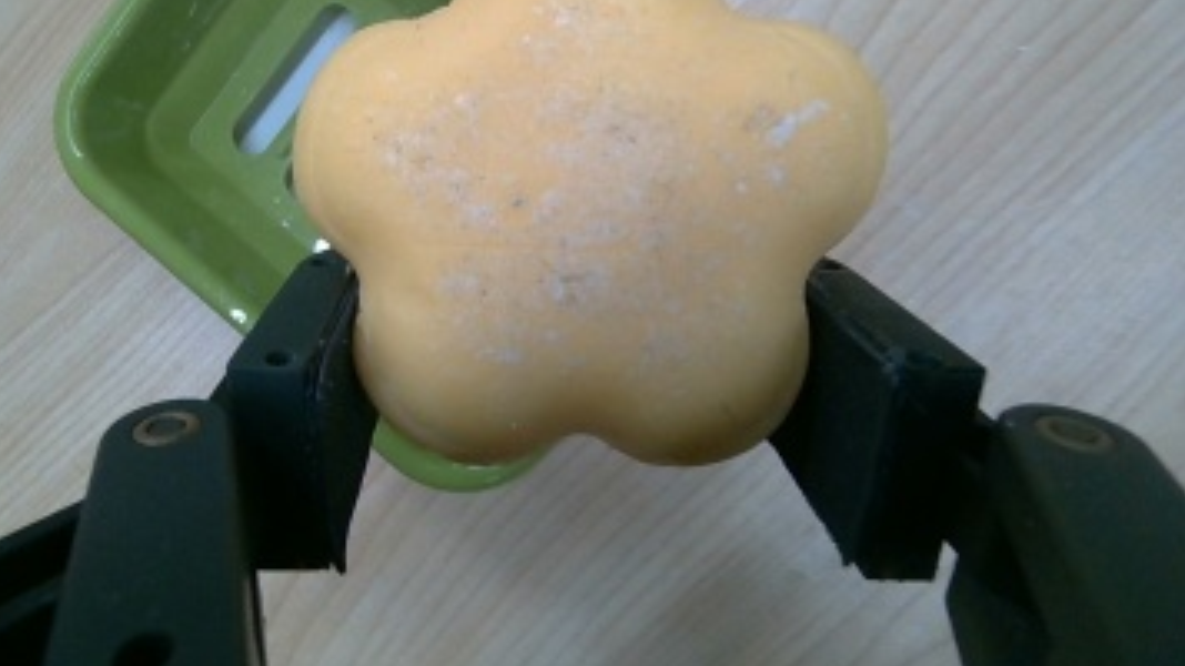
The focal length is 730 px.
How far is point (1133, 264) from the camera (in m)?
0.167
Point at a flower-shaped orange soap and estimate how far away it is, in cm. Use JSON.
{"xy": [594, 144], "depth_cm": 7.0}
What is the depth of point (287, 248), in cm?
16.9
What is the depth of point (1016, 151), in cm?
16.7
